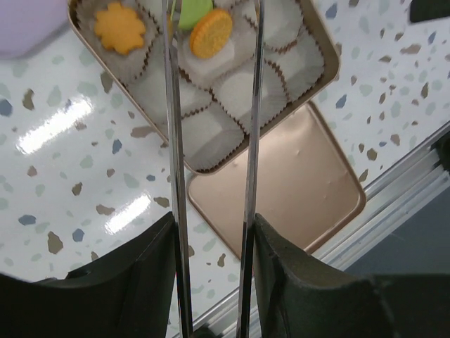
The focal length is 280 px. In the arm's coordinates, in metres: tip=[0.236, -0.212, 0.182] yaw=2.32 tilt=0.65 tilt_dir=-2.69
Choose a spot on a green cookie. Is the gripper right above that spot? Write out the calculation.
Green cookie: at (191, 14)
Where the gripper would land: (189, 162)
Offset right in the picture ≈ 0.004 m
Offset up in the picture ≈ 0.140 m
Picture right, in the arm's axes = (cos(yaw), sin(yaw)) = (cos(2.32), sin(2.32)) = (-0.681, 0.732)
Picture up, in the arm's axes = (-sin(yaw), cos(yaw)) = (-0.732, -0.681)
Move = offset right * picture right + offset up * picture up = 0.004 * (-0.681, 0.732) + 0.140 * (-0.732, -0.681) = (-0.105, -0.092) m
Target = tip + move = (0.236, -0.212) + (-0.105, -0.092) = (0.131, -0.304) m
Length of the move = sqrt((-0.105)^2 + (-0.092)^2) = 0.140 m
Lined up (within 0.02 m)? 0.140 >= 0.02, so no
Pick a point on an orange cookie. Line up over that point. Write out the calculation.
Orange cookie: at (119, 27)
Where the gripper would land: (189, 162)
Offset right in the picture ≈ -0.060 m
Offset up in the picture ≈ 0.129 m
Picture right, in the arm's axes = (cos(yaw), sin(yaw)) = (cos(2.32), sin(2.32)) = (-0.681, 0.732)
Picture up, in the arm's axes = (-sin(yaw), cos(yaw)) = (-0.732, -0.681)
Move = offset right * picture right + offset up * picture up = -0.060 * (-0.681, 0.732) + 0.129 * (-0.732, -0.681) = (-0.054, -0.132) m
Target = tip + move = (0.236, -0.212) + (-0.054, -0.132) = (0.182, -0.344) m
Length of the move = sqrt((-0.054)^2 + (-0.132)^2) = 0.143 m
Lined up before the move (within 0.02 m)? 0.143 >= 0.02, so no
